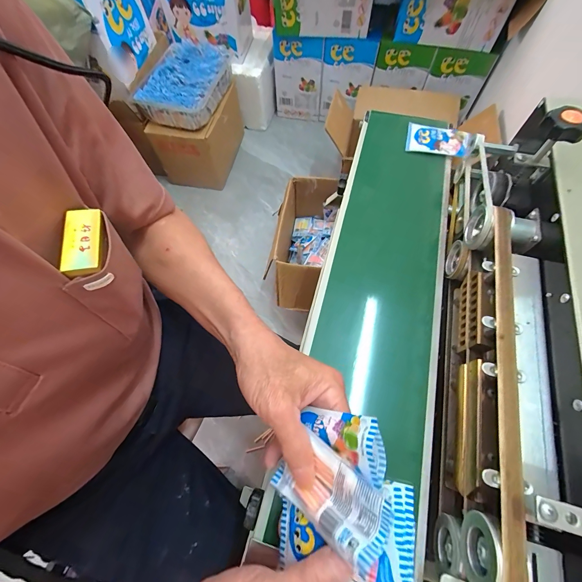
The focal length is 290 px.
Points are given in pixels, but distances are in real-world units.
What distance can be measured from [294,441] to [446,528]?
0.562 feet

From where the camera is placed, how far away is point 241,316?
0.268m

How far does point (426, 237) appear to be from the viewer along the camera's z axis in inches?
21.87

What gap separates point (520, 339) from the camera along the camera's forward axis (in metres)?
0.255

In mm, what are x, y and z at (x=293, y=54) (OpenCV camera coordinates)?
(10, -1062, 1290)

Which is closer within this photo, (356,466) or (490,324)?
(356,466)

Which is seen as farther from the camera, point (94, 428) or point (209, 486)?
point (209, 486)

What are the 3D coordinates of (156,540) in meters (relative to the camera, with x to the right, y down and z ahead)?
(-0.172, 0.320, 0.368)

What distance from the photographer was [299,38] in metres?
1.205

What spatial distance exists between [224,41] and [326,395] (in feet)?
5.112

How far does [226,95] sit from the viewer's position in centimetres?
118.7

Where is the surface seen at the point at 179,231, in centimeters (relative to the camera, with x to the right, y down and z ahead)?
(-12.5, -6.7, 32.1)

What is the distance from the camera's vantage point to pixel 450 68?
121.2cm

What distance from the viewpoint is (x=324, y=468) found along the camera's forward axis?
0.728 feet

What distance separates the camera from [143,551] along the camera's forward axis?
0.357m

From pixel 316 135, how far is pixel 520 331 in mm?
1535

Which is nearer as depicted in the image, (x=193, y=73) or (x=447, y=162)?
(x=447, y=162)

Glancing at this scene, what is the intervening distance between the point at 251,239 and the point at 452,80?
1128 millimetres

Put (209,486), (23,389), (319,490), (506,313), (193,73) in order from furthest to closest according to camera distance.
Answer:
(193,73)
(209,486)
(506,313)
(319,490)
(23,389)

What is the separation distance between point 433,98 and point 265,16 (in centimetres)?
99.8

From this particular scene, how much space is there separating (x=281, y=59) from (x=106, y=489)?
64.84 inches

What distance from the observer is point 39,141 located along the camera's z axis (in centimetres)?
18.4

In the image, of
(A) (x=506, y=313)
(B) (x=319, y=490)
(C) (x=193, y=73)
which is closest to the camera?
(B) (x=319, y=490)
